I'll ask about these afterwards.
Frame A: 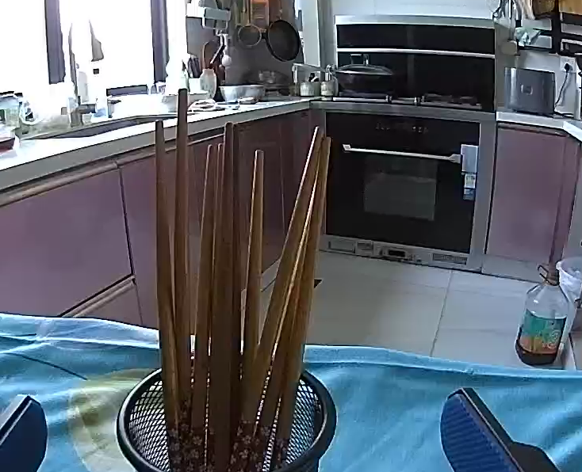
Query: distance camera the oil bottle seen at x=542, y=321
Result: Approx. 4.9 feet.
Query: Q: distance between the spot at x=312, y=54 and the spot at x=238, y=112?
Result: Approx. 4.2 feet.
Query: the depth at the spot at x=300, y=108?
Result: Approx. 7.4 feet.
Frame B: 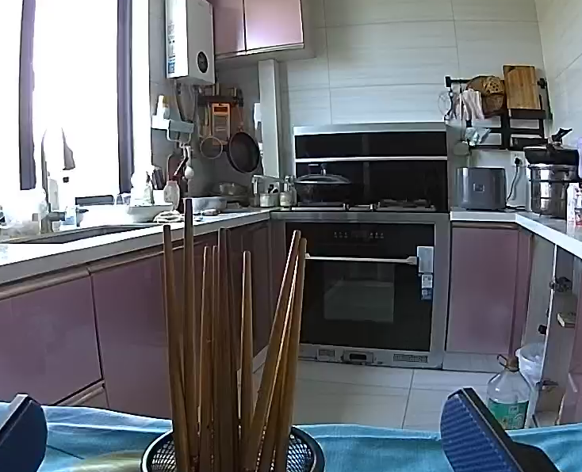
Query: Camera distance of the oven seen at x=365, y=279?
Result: Approx. 7.9 feet.
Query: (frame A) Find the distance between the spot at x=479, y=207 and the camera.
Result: Approx. 7.3 feet.
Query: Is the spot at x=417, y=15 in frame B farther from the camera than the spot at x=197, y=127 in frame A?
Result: Yes.
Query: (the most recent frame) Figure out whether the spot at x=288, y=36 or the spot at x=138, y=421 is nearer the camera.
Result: The spot at x=138, y=421.
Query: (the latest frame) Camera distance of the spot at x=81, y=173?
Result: Approx. 7.3 feet.
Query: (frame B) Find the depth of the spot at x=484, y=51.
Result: Approx. 8.6 feet.
